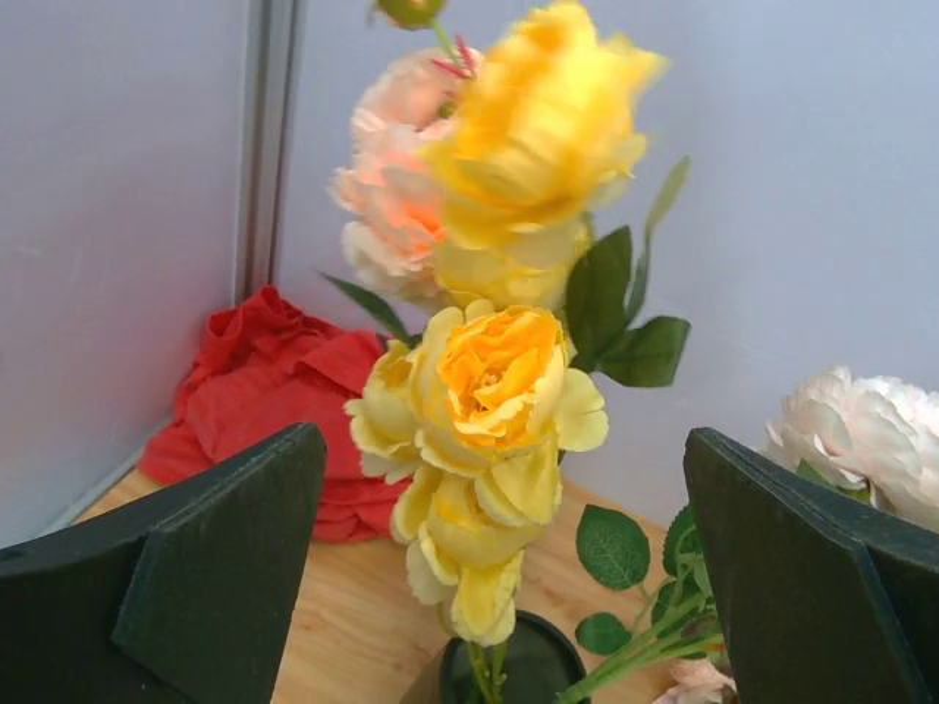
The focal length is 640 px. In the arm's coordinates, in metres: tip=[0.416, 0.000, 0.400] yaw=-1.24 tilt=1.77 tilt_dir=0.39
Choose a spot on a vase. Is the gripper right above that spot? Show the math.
Vase: pixel (542, 668)
Spot straight below the gripper: (459, 534)
Error right in the picture: about 0.074 m
Error up in the picture: about 0.041 m, ignoring height (the point only appears below the landing spot because of the viewpoint)
Picture right, in the arm's axes = (cos(yaw), sin(yaw)) = (cos(-1.24), sin(-1.24)) = (0.325, -0.946)
Picture up, in the arm's axes = (-sin(yaw), cos(yaw)) = (0.946, 0.325)
Move = error right * picture right + error up * picture up = 0.074 * (0.325, -0.946) + 0.041 * (0.946, 0.325) = (0.063, -0.057) m
Goal = tip + move = (0.416, 0.000) + (0.063, -0.057) = (0.479, -0.057) m
Length of the move = sqrt(0.063^2 + (-0.057)^2) = 0.085 m
Lined up (within 0.02 m)? 0.085 >= 0.02, so no
